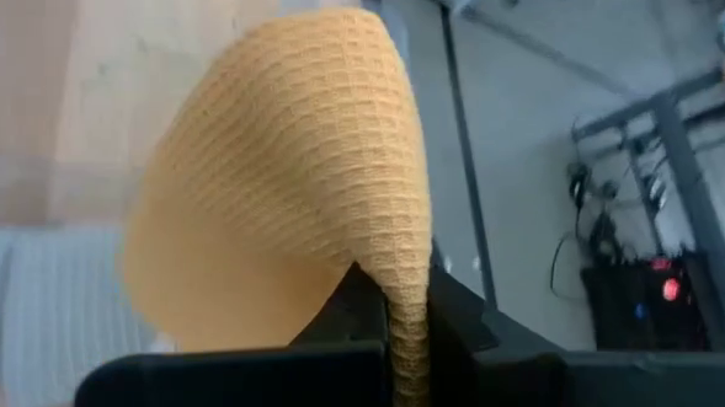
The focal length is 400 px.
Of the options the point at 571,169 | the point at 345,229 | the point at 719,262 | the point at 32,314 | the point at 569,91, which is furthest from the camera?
the point at 569,91

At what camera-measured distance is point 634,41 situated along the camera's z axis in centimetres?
366.7

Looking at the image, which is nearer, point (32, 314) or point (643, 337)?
point (32, 314)

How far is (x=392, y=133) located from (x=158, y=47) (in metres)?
0.37

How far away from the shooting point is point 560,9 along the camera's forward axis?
9.921 ft

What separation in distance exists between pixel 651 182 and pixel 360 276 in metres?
2.95

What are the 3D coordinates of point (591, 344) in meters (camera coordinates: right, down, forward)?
(1.172, 0.725, 2.021)

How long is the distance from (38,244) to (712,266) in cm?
254.5

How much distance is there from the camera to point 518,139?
221.7 cm

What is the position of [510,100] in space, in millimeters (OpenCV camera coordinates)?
(851, -594, 2287)

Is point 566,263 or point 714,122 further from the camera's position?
point 714,122

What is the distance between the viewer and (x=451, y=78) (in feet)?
6.68

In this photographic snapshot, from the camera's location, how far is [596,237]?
2.29 m

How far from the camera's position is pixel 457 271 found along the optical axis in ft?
5.46

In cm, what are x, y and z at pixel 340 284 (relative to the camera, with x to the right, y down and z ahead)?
(-0.5, 1.7, 8.3)

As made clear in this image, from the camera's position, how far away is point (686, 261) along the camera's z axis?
186.3 cm

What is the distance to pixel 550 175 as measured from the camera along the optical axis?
229.3 cm

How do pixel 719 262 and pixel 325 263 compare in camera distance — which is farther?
pixel 719 262

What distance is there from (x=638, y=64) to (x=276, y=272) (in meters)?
4.46

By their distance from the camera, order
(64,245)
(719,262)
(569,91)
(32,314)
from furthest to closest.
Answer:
(569,91)
(719,262)
(64,245)
(32,314)

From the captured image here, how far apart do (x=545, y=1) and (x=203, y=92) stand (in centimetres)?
347.6

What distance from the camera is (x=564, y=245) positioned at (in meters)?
2.15

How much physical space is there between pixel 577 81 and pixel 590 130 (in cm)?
50.3
